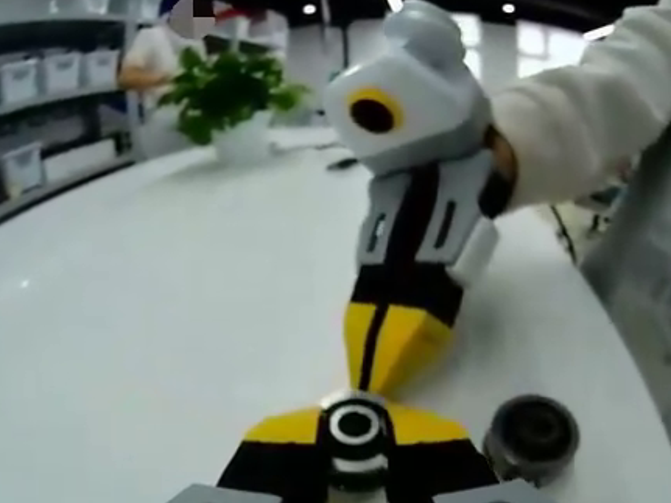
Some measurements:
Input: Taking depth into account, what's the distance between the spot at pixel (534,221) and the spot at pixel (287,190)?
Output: 36.4 cm
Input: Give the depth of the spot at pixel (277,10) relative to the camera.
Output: 402.1 cm
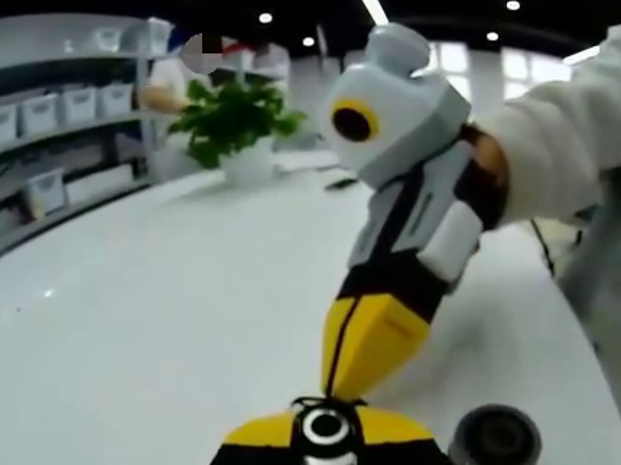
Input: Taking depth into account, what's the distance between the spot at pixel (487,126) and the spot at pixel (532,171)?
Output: 4.1 cm
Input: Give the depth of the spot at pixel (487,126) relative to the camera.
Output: 16.7 cm
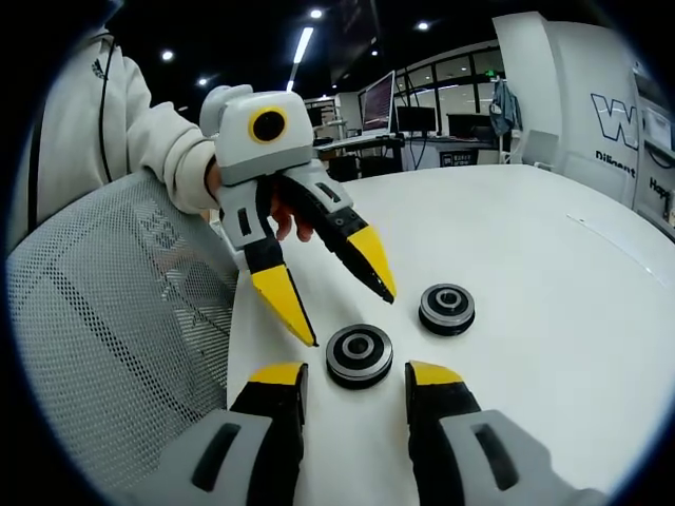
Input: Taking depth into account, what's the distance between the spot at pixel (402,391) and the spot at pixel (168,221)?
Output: 28.4 cm
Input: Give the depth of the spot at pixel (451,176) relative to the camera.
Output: 53.2 cm
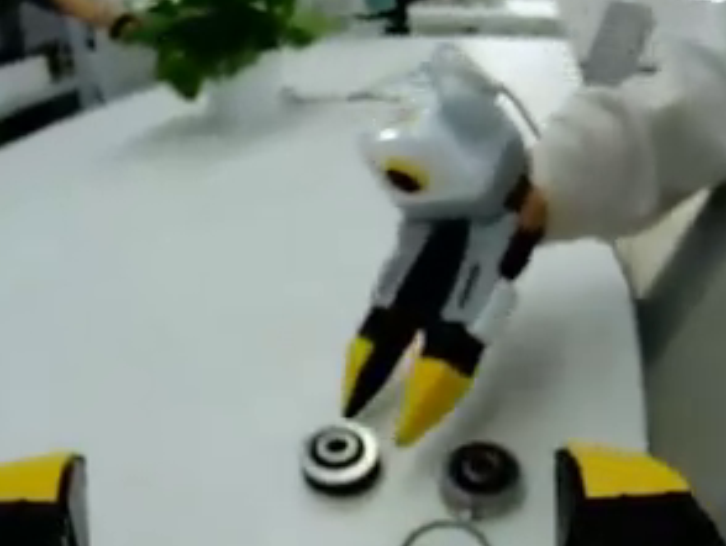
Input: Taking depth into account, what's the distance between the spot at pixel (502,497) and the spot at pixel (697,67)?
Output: 29.0 cm
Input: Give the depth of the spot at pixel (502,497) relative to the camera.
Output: 23.5 cm
